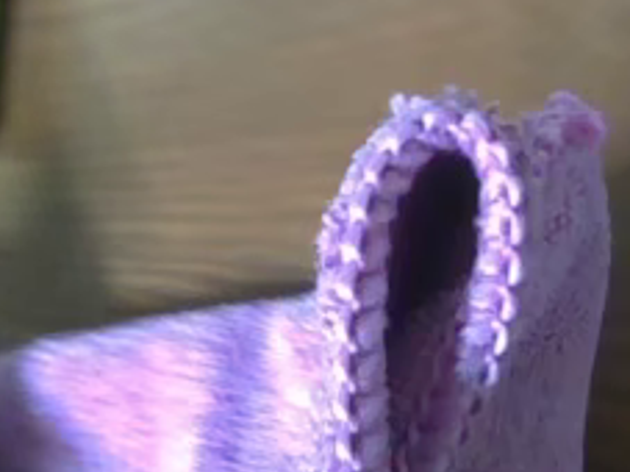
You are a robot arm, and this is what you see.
How far off is point (278, 445) from whoever took this picture? Measure in mm.
211mm
How far off is point (23, 437) from whoever took this picture? Measure in mm.
276mm
need distance point (437, 173) to point (628, 176)
Measure in mm.
99mm
What depth would a depth sensor at the camera report for point (628, 176)? Measure in mm.
172mm
Can you tell how far point (378, 356) is from the camera? Measure in mm.
79mm
